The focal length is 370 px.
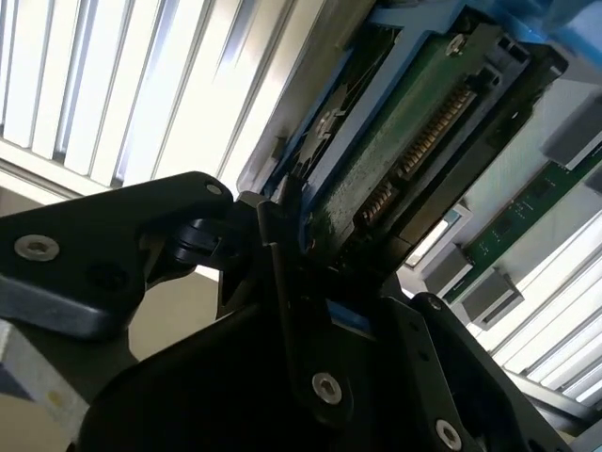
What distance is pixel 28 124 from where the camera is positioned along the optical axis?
24.4 cm

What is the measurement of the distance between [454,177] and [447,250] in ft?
0.550

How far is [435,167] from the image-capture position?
0.093m

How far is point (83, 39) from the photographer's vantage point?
0.706ft

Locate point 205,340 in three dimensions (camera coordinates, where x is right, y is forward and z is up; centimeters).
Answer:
(-1.9, 7.4, -2.3)

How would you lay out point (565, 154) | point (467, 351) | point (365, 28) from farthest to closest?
point (565, 154), point (365, 28), point (467, 351)

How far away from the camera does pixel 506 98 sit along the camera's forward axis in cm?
8.3

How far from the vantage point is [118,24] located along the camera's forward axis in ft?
0.688

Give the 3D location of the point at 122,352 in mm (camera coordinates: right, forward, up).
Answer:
(-32, 67, -23)

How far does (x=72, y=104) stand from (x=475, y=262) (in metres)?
0.276

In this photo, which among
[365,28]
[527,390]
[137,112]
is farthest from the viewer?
[527,390]

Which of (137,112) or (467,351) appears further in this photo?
(137,112)

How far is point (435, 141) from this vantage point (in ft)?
0.301

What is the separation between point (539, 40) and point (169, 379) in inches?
4.09

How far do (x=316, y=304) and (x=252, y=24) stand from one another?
0.580 ft

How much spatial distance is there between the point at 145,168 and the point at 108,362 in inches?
8.26

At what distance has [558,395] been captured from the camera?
0.323 m

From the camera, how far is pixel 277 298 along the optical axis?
84 millimetres

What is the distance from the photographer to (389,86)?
108mm

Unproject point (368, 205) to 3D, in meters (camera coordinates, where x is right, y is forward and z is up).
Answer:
(0.019, 0.104, 0.005)

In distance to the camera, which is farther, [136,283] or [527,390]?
[527,390]

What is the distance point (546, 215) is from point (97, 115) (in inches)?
11.50

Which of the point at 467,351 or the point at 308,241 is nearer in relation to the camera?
the point at 467,351
